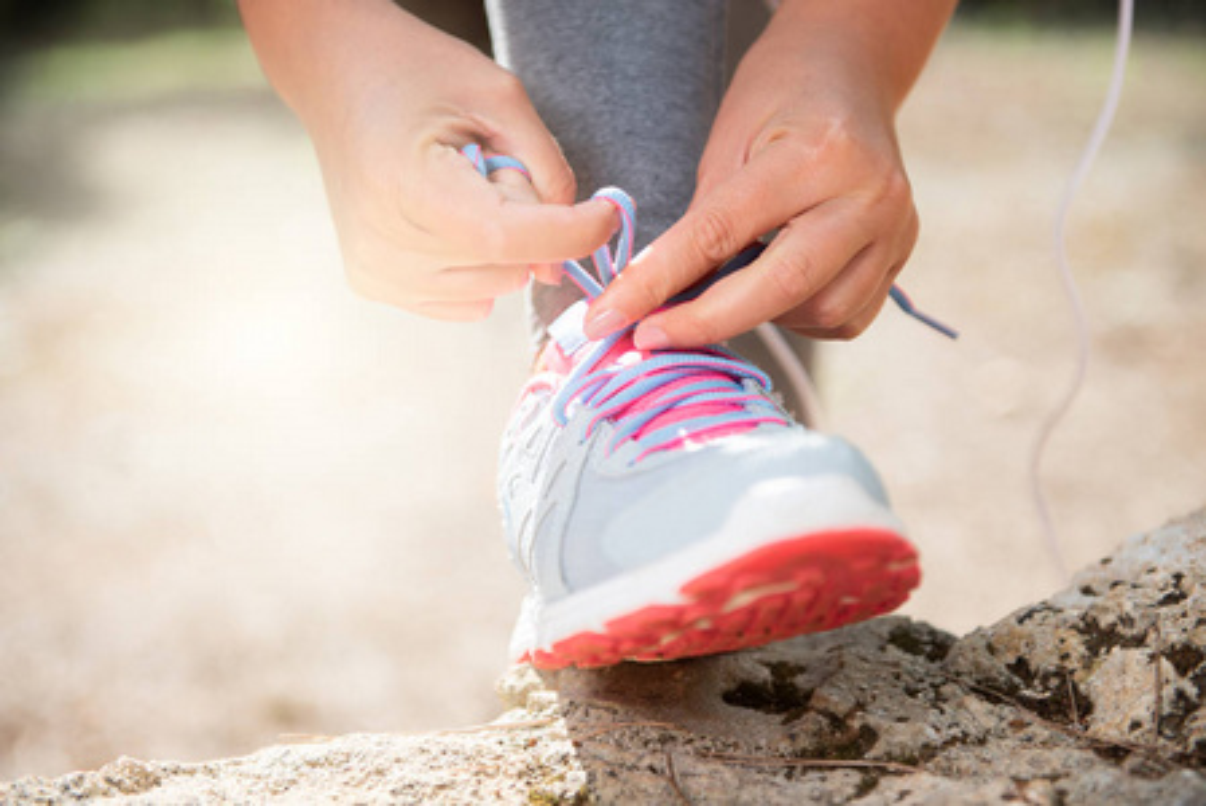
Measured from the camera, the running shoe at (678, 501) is 48.2 cm away.
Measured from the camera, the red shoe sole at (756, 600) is 46.2 cm away.
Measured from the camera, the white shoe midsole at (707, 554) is 46.0 cm away.
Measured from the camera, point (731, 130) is 59.5 cm away.
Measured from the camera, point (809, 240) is 55.4 cm away.
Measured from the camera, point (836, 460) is 46.4 cm away.
